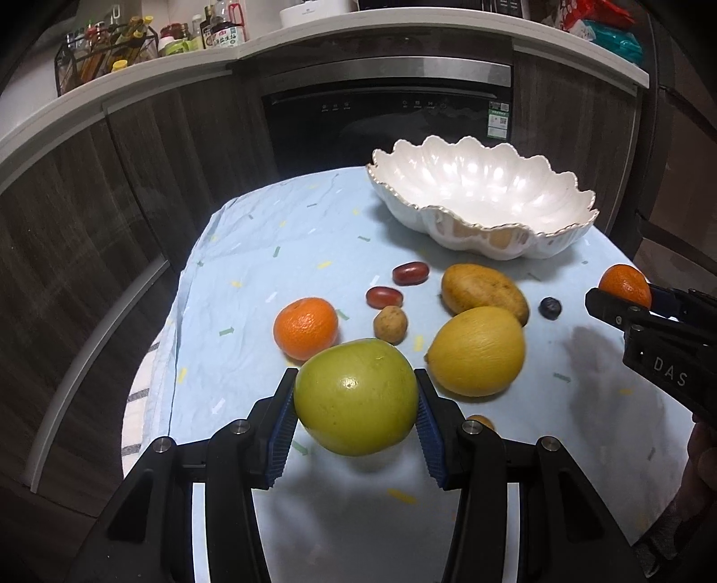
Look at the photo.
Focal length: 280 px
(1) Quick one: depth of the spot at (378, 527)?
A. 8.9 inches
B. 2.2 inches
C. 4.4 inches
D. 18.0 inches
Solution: C
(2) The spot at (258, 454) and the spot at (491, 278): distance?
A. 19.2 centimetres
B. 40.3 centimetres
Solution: A
